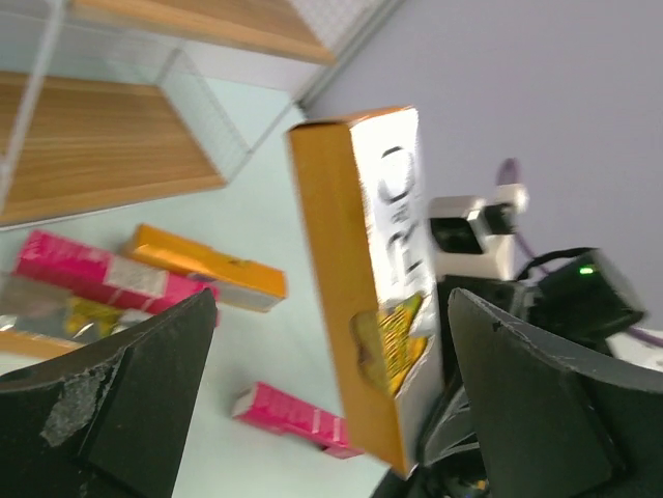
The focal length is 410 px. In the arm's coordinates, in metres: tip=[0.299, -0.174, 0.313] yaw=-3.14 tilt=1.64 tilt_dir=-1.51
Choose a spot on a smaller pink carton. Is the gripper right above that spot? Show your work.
Smaller pink carton: at (263, 407)
Where the gripper would land: (87, 482)
Offset right in the image ≈ 0.131 m
Offset up in the image ≈ 0.088 m
Image right, in the arm's axes = (cos(yaw), sin(yaw)) = (cos(-3.14), sin(-3.14)) = (-1.000, -0.002)
Image up, in the arm's axes = (-sin(yaw), cos(yaw)) = (0.002, -1.000)
Move = offset right × image right + offset up × image up = 0.131 × (-1.000, -0.002) + 0.088 × (0.002, -1.000) = (-0.131, -0.088) m
New position = tip + move = (0.299, -0.174) + (-0.131, -0.088) = (0.168, -0.262) m
Distance to move = √((-0.131)² + (-0.088)²) = 0.158 m
Lined up (within 0.02 m)? 0.158 ≥ 0.02, so no
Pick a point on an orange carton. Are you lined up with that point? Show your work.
Orange carton: at (252, 285)
Where the gripper would land: (87, 482)
Offset right in the image ≈ 0.086 m
Offset up in the image ≈ 0.217 m
Image right, in the arm's axes = (cos(yaw), sin(yaw)) = (cos(-3.14), sin(-3.14)) = (-1.000, -0.002)
Image up, in the arm's axes = (-sin(yaw), cos(yaw)) = (0.002, -1.000)
Move = offset right × image right + offset up × image up = 0.086 × (-1.000, -0.002) + 0.217 × (0.002, -1.000) = (-0.086, -0.217) m
New position = tip + move = (0.299, -0.174) + (-0.086, -0.217) = (0.213, -0.391) m
Distance to move = √((-0.086)² + (-0.217)²) = 0.233 m
Lined up (within 0.02 m)? 0.233 ≥ 0.02, so no
